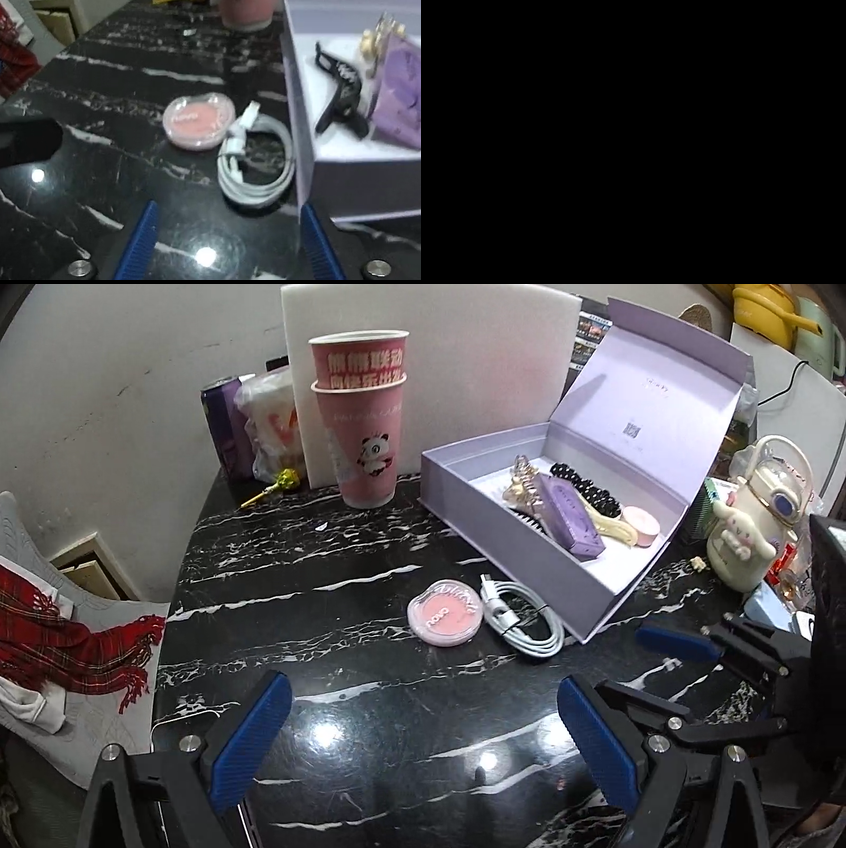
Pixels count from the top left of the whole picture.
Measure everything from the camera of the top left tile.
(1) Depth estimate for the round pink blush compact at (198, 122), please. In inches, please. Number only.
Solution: 10
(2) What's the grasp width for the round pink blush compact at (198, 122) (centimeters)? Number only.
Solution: 6
